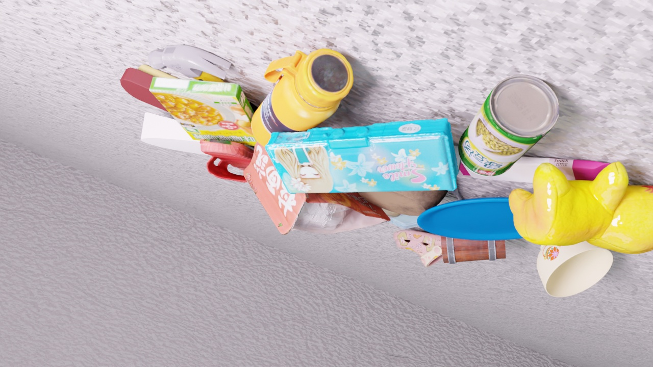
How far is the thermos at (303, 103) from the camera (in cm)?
61.1
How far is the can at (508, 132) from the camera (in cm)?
49.6
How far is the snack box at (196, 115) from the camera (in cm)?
73.0
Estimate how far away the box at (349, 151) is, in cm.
60.9
